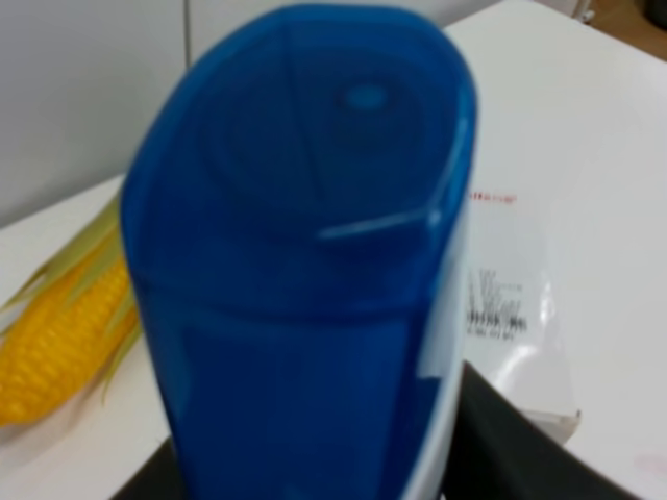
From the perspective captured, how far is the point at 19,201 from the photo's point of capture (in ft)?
1.118

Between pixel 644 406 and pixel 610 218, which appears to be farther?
pixel 610 218

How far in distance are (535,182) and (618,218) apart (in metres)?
0.057

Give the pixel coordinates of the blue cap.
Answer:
[302, 261]

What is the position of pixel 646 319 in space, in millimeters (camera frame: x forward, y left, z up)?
(347, -167, -36)

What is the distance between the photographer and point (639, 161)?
47.9cm

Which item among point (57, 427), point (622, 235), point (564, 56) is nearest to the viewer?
point (57, 427)

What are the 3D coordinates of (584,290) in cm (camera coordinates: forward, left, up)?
(35.6, -13.7, -2.1)

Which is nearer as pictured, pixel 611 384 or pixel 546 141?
pixel 611 384

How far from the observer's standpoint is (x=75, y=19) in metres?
0.317

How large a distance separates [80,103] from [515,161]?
28.1 cm

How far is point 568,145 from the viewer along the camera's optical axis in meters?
0.475

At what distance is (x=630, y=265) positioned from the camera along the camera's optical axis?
1.253ft

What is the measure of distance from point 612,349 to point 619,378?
1.9 cm

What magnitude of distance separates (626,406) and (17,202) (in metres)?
0.324

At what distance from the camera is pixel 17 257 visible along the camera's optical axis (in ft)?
0.973

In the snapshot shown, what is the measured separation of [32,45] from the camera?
1.015ft

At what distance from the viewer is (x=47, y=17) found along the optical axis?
0.306m
